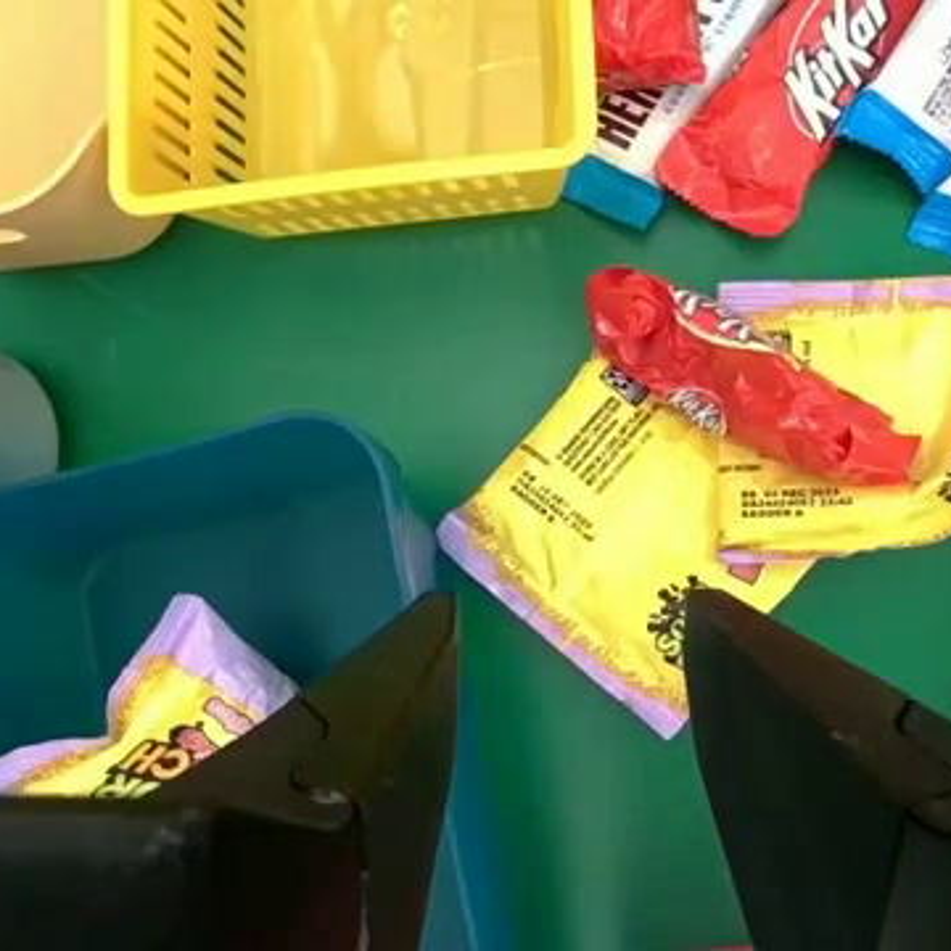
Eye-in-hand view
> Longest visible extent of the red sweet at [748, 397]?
About 0.087 m
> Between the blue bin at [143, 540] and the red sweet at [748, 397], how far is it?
About 0.170 m
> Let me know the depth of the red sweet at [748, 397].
About 0.200 m
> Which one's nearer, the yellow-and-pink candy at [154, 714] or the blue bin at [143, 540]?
The yellow-and-pink candy
